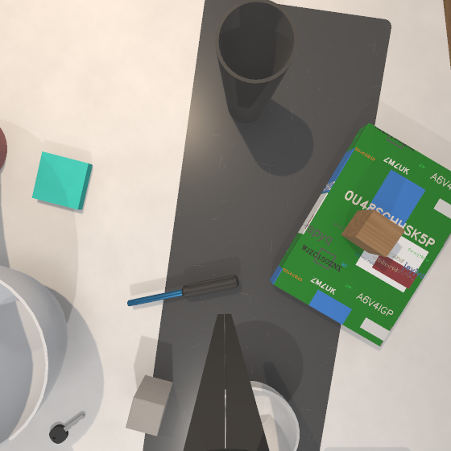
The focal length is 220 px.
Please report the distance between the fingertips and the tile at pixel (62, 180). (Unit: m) 0.271 m.
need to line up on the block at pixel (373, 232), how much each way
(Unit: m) Move 0.162 m to the right and 0.037 m up.
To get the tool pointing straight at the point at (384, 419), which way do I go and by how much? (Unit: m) 0.218 m to the right and 0.226 m down in the gripper's own frame.
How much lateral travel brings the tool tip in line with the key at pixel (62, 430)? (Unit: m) Roughly 0.220 m to the left.
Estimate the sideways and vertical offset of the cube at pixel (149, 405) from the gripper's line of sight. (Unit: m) The move is 0.089 m to the left and 0.167 m down.
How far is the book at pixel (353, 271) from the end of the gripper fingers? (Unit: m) I'd put it at 0.194 m.
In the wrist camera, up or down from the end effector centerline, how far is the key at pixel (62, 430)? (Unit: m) Roughly 0.241 m down.
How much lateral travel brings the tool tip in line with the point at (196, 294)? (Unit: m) Something like 0.035 m to the left.
